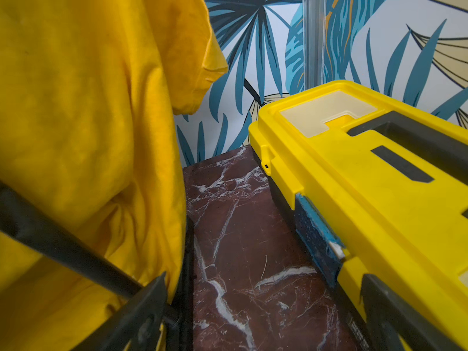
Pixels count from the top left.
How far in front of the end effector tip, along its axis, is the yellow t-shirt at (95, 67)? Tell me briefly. Around 0.112 meters to go.
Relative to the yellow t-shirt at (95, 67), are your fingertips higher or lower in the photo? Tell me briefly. In the photo, the fingertips appear lower than the yellow t-shirt at (95, 67).
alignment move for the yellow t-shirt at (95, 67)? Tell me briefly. Just 0.135 meters left and 0.088 meters up.
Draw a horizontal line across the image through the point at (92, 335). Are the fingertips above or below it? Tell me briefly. The fingertips appear above the point at (92, 335) in the image.
